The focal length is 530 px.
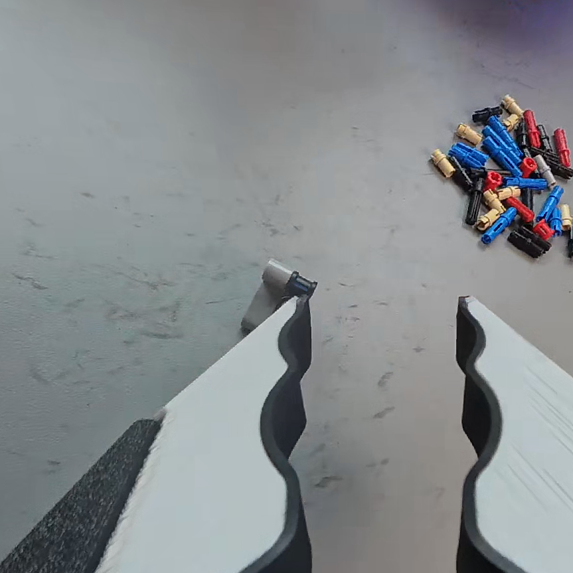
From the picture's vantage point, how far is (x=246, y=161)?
0.218 meters

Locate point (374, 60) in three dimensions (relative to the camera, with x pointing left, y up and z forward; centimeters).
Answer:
(-4.4, 10.3, 26.4)

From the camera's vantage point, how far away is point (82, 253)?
7.31 inches

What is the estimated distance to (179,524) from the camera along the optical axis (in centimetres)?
7.4

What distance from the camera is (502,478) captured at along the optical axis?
0.073 meters

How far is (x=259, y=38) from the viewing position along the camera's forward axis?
0.830ft

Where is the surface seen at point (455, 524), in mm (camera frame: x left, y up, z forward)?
(-55, -78, 158)

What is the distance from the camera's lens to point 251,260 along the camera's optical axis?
7.70 inches

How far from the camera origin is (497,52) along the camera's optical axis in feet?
0.952

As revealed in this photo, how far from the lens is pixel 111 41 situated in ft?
0.767

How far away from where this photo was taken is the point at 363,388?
178 mm
